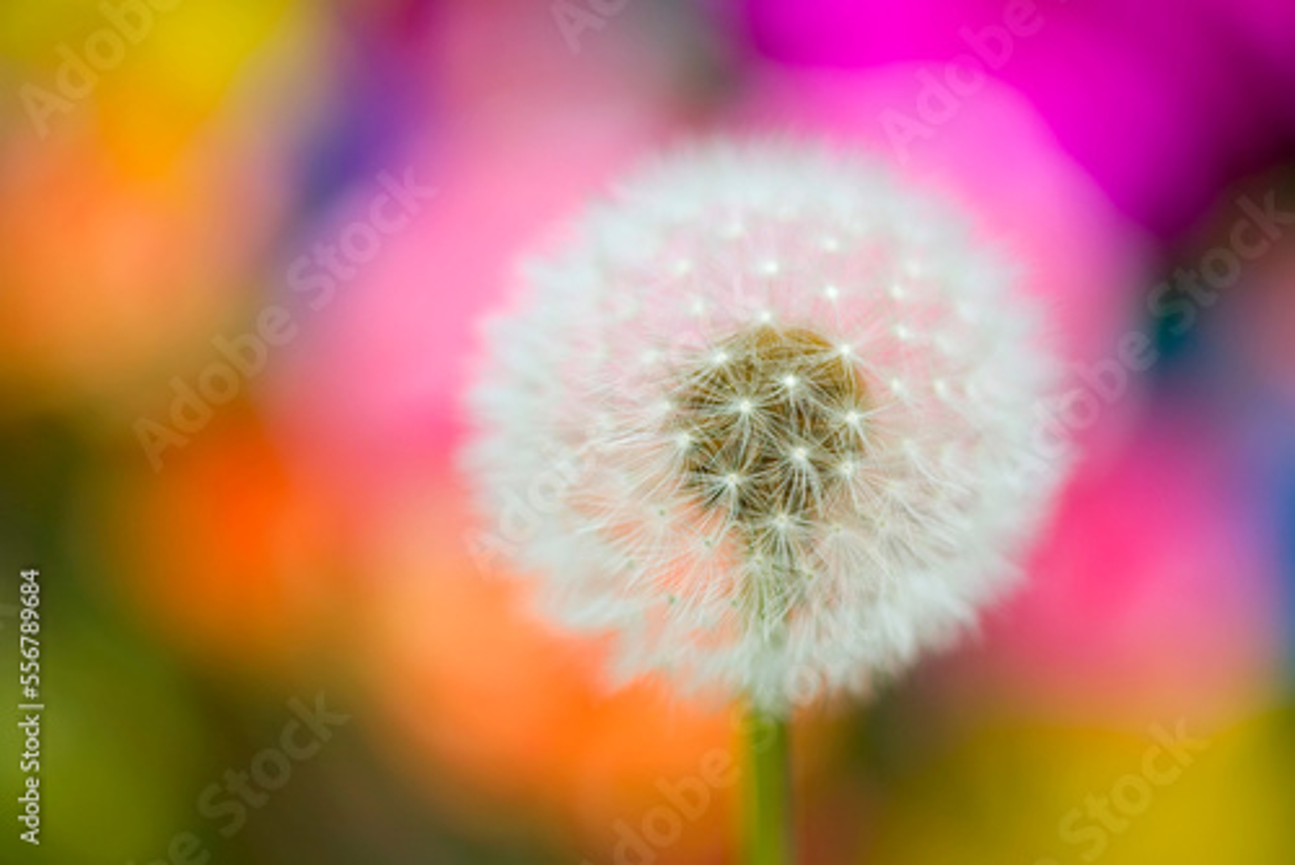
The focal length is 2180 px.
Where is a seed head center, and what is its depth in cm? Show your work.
Pixel: (770, 426)
Edges: (731, 516), (811, 332)
Apparent size = √((811 − 731)² + (516 − 332)²) = 201 px
True size ≈ 1.5 cm
Distance from the camera = focal length × true size ÷ apparent size = 2180 × 1.5 ÷ 201 = 16.3 cm
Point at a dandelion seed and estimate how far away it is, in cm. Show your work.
Pixel: (770, 426)
Edges: (475, 415), (1055, 457)
Apparent size = √((1055 − 475)² + (457 − 415)²) = 582 px
True size ≈ 4.5 cm
Distance from the camera = focal length × true size ÷ apparent size = 2180 × 4.5 ÷ 582 = 16.9 cm
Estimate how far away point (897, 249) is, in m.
0.18
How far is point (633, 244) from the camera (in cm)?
17.8
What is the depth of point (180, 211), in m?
0.21
